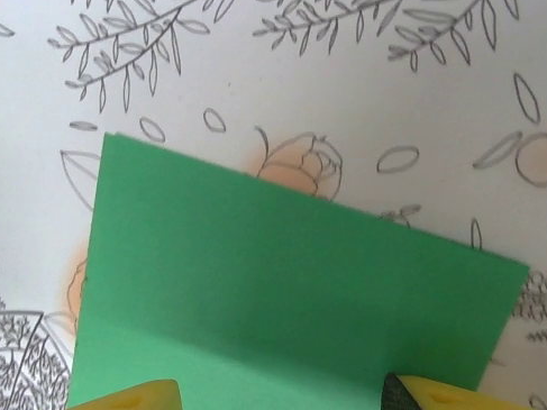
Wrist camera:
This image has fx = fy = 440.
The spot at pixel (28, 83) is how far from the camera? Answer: 11.0 centimetres
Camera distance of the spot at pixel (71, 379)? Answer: 12.0 centimetres
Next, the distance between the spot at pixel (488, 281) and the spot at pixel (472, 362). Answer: 1.8 centimetres
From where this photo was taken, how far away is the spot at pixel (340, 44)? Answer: 8.7 centimetres
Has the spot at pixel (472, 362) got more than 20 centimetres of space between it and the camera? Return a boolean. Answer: False
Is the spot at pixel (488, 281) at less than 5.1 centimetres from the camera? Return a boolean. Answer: False
